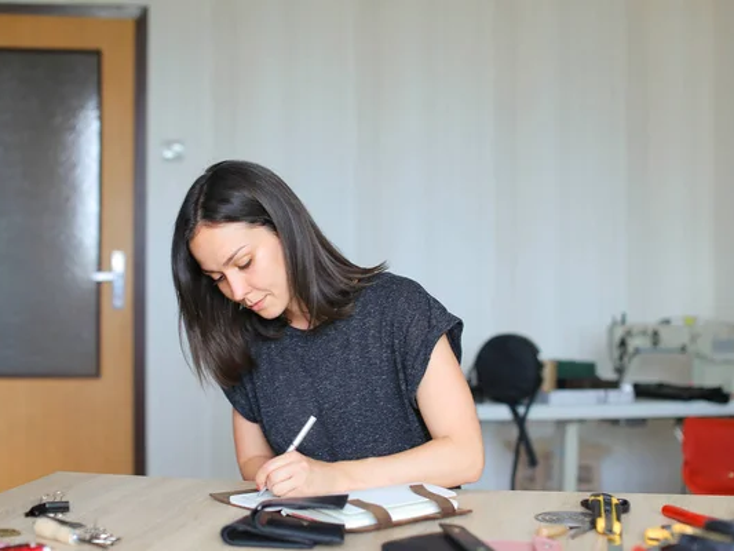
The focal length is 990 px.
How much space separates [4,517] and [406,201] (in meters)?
2.86

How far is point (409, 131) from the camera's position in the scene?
4.16 m

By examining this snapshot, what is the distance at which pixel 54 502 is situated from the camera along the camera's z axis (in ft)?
4.95

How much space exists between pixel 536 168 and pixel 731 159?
79cm

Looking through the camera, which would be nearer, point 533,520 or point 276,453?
point 533,520

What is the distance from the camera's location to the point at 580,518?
1.41 m

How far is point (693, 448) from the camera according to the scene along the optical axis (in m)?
2.68

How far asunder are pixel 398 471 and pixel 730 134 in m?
3.08

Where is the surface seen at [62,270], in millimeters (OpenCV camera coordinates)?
(-1241, -20, 4014)

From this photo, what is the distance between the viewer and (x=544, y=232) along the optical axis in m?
4.21

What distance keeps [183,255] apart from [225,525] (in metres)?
0.55

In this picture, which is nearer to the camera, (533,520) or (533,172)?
(533,520)

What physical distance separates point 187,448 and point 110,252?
86 centimetres

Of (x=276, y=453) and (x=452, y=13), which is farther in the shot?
(x=452, y=13)

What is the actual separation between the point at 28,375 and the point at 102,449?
1.39ft

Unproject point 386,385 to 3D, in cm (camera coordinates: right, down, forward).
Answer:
(4, 20, 181)

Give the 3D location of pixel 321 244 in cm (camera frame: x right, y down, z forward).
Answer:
(-8, -5, 175)

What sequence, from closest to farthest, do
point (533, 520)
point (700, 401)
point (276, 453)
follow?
point (533, 520), point (276, 453), point (700, 401)

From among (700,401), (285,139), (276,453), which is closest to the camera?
(276,453)

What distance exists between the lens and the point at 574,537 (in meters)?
1.33

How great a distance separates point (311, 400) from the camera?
183 cm

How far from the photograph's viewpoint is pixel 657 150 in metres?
4.25

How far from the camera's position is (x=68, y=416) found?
3.99 m
